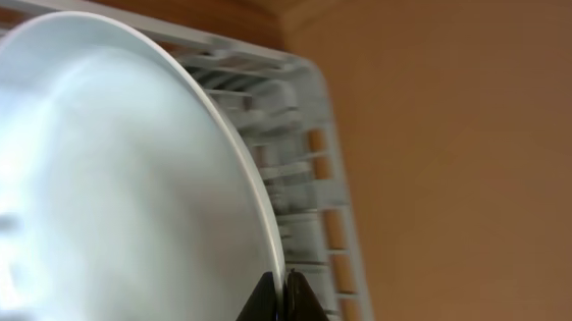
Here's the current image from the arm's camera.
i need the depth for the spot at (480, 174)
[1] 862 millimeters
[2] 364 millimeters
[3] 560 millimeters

[2]

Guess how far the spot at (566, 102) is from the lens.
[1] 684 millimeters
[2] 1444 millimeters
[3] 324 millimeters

[3]

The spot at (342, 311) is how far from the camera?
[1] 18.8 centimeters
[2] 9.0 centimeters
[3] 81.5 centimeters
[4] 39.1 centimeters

[4]

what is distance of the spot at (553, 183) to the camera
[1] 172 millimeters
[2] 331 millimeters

[2]

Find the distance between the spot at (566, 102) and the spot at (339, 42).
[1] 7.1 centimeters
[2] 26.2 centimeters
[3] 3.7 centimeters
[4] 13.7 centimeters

[2]

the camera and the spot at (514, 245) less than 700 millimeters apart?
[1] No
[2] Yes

[2]

